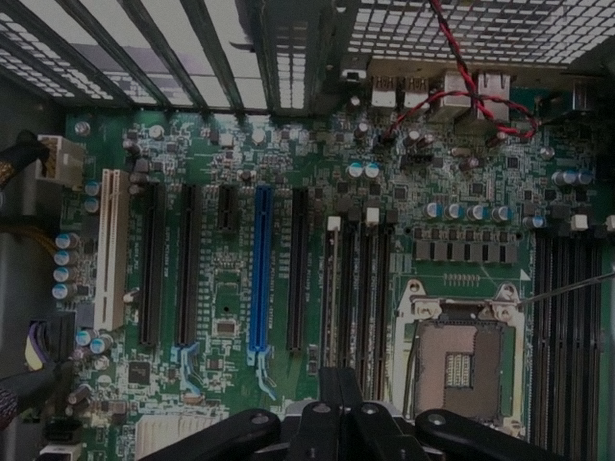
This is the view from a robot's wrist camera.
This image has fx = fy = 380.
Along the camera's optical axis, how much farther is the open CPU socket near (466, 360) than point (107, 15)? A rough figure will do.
9 cm
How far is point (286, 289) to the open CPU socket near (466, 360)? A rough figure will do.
11 cm
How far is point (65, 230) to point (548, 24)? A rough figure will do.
26 cm
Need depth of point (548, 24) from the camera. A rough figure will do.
15 cm
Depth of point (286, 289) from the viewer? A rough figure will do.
22 cm
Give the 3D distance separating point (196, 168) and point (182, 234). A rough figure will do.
4 cm
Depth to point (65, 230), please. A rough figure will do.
21 cm
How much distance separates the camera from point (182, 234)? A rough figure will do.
21 cm
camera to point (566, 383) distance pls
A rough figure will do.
22 cm
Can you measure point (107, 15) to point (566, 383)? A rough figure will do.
29 cm
